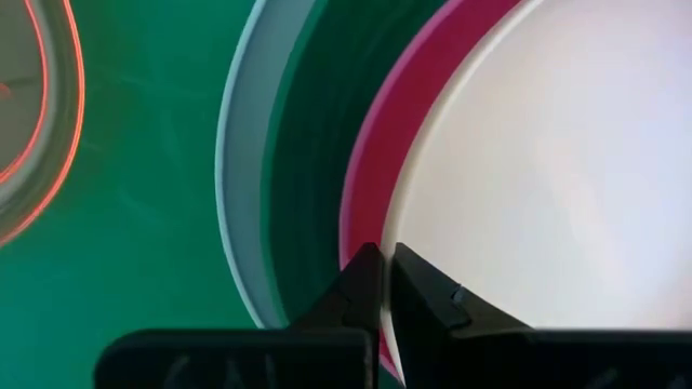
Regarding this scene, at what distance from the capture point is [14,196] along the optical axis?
0.398 feet

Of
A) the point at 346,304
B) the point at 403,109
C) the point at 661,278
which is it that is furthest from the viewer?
the point at 661,278

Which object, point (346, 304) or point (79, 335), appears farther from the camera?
point (79, 335)

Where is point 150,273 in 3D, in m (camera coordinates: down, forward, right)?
(0.032, 0.145, -0.082)

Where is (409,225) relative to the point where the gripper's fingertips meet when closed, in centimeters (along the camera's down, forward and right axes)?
(-0.9, 0.8, 0.9)

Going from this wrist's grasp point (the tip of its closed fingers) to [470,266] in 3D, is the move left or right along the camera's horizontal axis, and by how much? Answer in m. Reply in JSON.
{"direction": "right", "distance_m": 0.032}

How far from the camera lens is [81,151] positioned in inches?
5.02

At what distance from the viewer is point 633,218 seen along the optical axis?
0.13 metres

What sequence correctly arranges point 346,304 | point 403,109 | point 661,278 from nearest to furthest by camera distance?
1. point 346,304
2. point 403,109
3. point 661,278

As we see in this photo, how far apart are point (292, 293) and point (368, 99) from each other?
0.08 metres

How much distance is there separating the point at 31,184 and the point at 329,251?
108 millimetres

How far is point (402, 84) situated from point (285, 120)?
0.148 feet

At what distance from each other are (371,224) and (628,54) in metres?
0.10

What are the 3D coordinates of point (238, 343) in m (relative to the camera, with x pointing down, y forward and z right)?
(0.015, 0.035, -0.011)

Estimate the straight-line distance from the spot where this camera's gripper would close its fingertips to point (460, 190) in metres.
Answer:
0.04

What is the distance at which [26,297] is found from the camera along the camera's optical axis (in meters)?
0.14

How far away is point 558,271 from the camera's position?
0.13m

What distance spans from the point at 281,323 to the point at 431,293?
0.09 m

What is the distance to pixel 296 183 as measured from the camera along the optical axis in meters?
0.14

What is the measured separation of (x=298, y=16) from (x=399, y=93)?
47 millimetres

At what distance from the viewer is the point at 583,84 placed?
119 mm

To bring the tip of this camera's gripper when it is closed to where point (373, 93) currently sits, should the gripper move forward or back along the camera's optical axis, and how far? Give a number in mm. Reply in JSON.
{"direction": "forward", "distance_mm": 22}

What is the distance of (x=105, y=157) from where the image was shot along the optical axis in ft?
0.42

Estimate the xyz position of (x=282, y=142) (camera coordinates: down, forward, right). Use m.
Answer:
(-0.020, 0.133, -0.025)

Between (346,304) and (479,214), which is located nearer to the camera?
(346,304)

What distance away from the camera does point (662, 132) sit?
0.13 meters

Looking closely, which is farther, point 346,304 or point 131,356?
point 346,304
